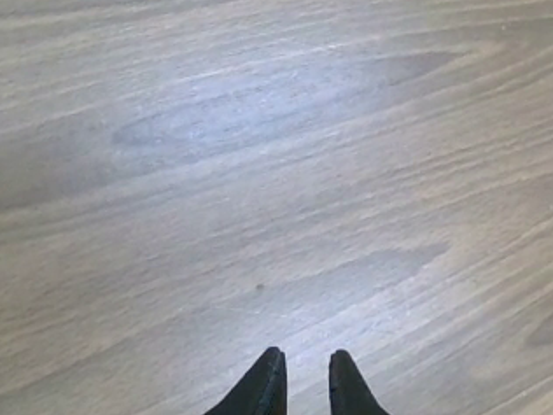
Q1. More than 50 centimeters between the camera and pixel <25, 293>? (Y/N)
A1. N

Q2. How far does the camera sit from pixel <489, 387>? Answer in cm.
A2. 31.7 centimeters

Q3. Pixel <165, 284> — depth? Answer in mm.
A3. 252 millimeters

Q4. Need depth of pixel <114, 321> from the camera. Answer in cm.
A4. 24.4 centimeters

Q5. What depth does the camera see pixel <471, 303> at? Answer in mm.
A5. 312 millimeters

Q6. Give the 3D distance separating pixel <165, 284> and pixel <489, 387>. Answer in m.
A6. 0.167 meters

